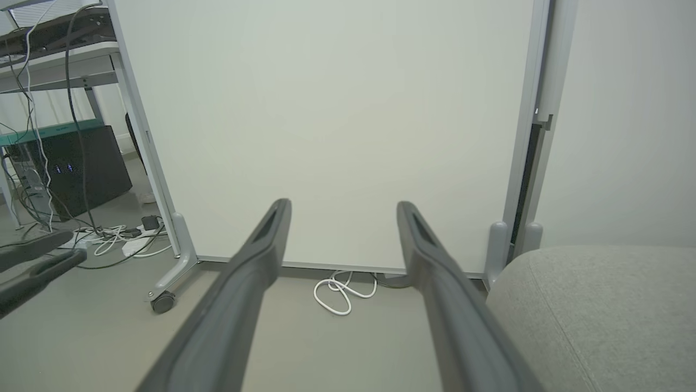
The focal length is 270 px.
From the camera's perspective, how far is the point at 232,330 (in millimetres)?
60

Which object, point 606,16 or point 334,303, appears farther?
point 334,303

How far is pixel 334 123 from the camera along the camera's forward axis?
0.647 metres

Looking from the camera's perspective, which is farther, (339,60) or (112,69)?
(112,69)

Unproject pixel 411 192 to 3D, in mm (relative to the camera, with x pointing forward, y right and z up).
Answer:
(681, 171, 6)

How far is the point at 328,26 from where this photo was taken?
1.855 ft

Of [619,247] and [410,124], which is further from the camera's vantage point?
[410,124]

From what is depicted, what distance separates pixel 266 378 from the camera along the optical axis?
0.589 meters

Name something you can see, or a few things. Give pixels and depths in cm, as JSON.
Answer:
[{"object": "white panel", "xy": [326, 108], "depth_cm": 63.7}]

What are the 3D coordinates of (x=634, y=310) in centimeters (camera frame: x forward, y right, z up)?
(25.7, 30.2, -12.0)

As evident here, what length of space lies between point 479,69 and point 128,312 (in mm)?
1159

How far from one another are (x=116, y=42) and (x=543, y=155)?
111.0cm

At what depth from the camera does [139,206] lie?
1.653 m

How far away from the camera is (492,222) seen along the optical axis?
67.3 cm

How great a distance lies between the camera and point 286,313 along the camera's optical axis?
75.7cm

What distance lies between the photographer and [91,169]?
64.11 inches

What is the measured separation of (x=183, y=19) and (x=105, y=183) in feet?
5.586

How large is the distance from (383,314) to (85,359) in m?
0.788
